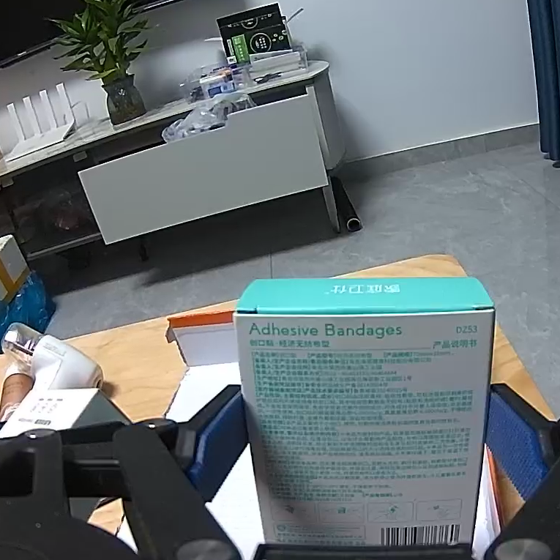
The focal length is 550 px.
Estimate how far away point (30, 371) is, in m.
0.417
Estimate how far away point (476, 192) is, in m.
1.611
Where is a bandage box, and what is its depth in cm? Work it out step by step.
Location: (364, 411)
Opposite edges: (247, 412), (487, 412)
Apparent size = 487 - 247 = 240 px
Physical size: about 6.1 cm
Distance = focal length * physical size / apparent size = 550 * 6.1 / 240 = 14.0 cm
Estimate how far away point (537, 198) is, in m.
1.487
